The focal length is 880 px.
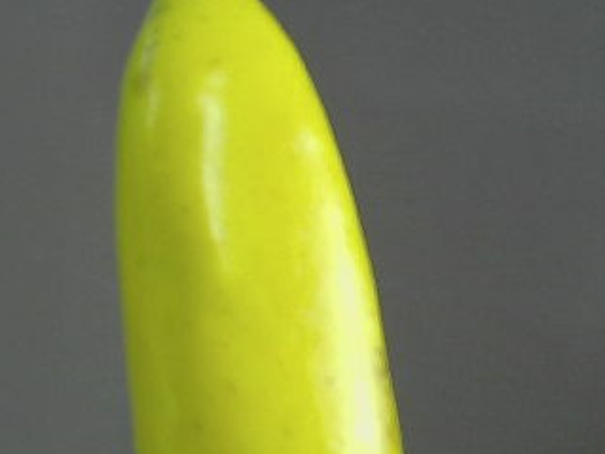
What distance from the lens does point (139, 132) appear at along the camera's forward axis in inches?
4.96

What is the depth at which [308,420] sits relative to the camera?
0.114m

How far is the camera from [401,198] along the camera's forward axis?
378mm

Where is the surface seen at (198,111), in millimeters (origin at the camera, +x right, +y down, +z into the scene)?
(-15, -16, 122)

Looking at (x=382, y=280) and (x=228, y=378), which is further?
(x=382, y=280)

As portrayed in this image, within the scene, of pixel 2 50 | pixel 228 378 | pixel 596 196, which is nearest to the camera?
pixel 228 378

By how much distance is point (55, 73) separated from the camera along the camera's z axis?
0.403 meters

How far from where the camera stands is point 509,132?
37.0 cm

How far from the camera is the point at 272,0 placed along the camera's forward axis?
38.5 cm

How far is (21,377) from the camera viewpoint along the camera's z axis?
412mm

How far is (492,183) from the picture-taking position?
372 millimetres

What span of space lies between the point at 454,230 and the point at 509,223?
2.2 cm

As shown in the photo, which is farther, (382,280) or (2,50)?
(2,50)

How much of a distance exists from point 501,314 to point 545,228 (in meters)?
0.039

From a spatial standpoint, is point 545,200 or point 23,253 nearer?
point 545,200

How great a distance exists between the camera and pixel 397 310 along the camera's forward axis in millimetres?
380

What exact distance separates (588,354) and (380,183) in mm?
107

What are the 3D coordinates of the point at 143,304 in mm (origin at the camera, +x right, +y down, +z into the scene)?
(-22, 11, 121)

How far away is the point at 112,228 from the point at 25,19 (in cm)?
10.9

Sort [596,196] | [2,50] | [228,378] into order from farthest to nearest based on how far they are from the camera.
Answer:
[2,50], [596,196], [228,378]

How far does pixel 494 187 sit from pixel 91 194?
0.588 feet

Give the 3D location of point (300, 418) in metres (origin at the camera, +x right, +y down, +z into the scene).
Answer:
(0.000, 0.025, 0.114)

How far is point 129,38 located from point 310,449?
0.316 metres
